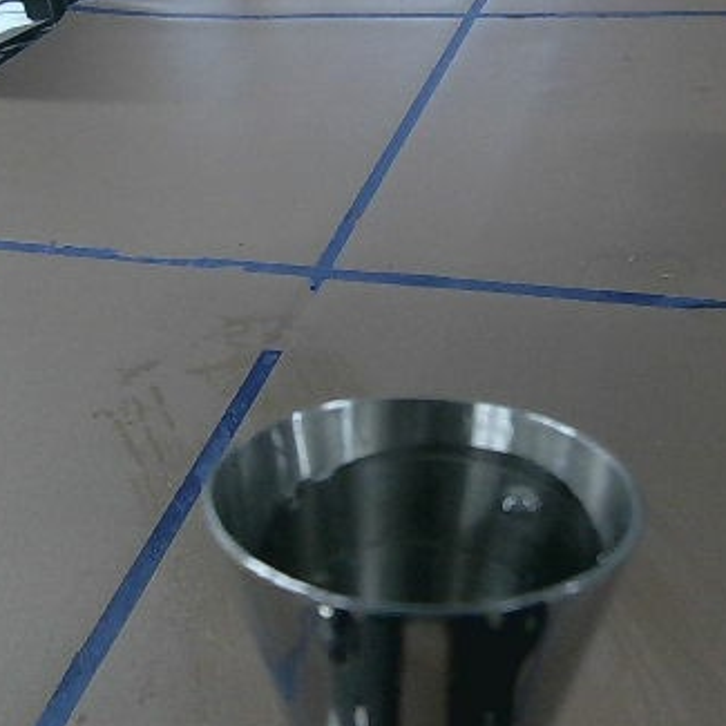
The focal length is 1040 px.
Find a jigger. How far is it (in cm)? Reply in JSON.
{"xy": [430, 548], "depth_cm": 13.7}
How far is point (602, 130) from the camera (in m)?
0.678
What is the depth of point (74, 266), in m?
0.617
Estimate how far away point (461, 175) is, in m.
0.650
